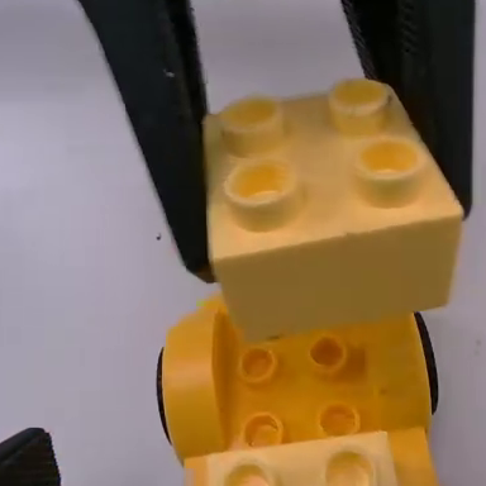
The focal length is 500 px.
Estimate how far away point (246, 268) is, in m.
0.063
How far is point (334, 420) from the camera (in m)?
0.107
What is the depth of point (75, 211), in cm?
18.9
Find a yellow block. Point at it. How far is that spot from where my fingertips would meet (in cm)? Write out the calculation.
Where the fingertips would meet: pixel (292, 453), depth ≈ 9.5 cm
Yellow block: pixel (338, 272), depth ≈ 6.5 cm
Ahead = object depth - fingertip depth = 6.5 - 9.5 = -3.0 cm
Right of the fingertips ≈ 0.6 cm
Down from the fingertips ≈ -3.5 cm
Total distance = √(ahead² + right² + down²) = √((-3.0)² + 0.6² + (-3.5)²) = 4.6 cm
